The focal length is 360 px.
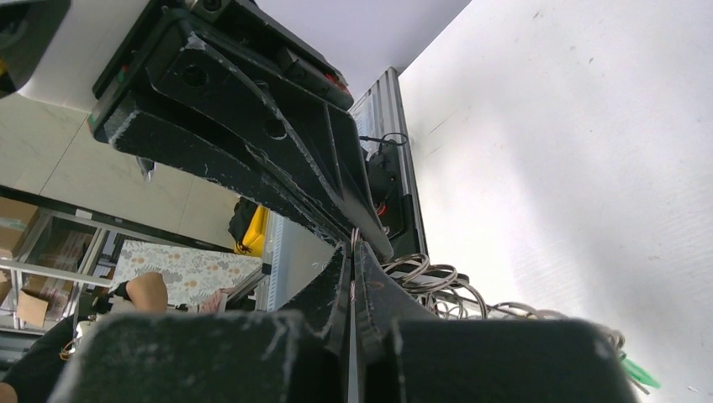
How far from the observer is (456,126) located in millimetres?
546

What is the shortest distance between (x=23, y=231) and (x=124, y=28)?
274.5 centimetres

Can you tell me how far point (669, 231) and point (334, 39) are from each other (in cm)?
65.1

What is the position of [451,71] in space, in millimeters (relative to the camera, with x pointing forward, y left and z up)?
(602, -158, 222)

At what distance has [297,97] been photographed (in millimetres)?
160

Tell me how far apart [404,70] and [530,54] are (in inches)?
11.72

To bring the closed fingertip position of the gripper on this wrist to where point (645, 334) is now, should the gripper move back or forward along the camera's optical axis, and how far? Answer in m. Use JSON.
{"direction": "forward", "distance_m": 0.126}

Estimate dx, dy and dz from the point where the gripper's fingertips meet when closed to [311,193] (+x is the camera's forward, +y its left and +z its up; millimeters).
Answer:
(3, 18, 22)

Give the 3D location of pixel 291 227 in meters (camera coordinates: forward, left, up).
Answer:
(0.933, 0.169, -0.058)

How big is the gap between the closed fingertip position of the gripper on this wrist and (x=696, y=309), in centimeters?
27.2

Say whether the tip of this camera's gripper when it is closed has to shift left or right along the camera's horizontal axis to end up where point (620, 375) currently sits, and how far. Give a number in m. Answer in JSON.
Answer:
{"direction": "right", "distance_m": 0.024}

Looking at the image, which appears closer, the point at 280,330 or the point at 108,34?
the point at 280,330

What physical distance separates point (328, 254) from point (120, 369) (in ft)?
2.311

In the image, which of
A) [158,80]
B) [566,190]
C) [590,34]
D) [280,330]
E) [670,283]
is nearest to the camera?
[280,330]

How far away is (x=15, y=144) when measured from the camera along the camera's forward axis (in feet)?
7.175

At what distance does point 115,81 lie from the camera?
12.7cm

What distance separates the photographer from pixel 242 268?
2575 mm

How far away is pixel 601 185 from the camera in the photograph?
0.341m

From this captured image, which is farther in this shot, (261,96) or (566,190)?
(566,190)

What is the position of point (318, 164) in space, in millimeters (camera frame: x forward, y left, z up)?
(157, 17, 17)

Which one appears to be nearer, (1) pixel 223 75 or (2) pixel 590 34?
(1) pixel 223 75

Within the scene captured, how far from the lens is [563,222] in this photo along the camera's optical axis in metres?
0.358

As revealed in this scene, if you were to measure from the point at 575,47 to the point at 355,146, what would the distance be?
14.87 inches

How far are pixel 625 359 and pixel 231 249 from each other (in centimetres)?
271.0

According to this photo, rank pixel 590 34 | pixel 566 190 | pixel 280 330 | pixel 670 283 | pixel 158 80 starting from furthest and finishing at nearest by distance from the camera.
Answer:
pixel 590 34, pixel 566 190, pixel 670 283, pixel 158 80, pixel 280 330

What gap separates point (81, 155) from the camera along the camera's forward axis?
236.9 centimetres

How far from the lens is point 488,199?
0.448 m
